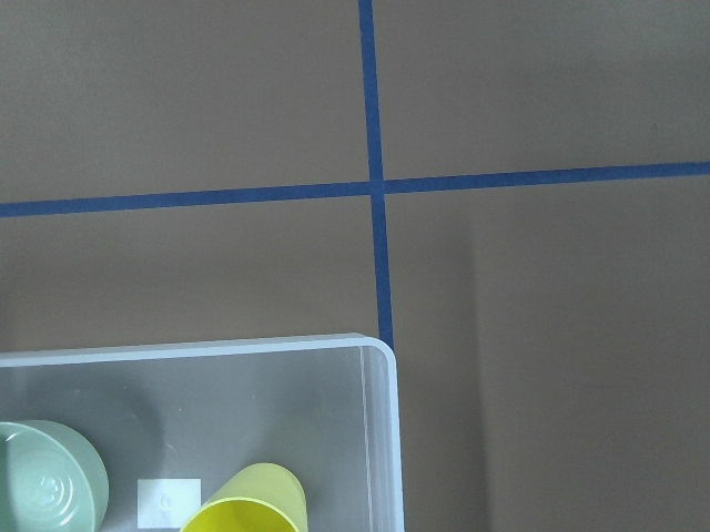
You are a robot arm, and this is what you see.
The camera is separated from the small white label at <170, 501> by 36 centimeters.
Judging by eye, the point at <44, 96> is 37 centimeters from the camera.
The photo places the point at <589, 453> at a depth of 37 centimeters.
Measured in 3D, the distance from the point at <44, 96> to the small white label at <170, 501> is 30 centimeters.
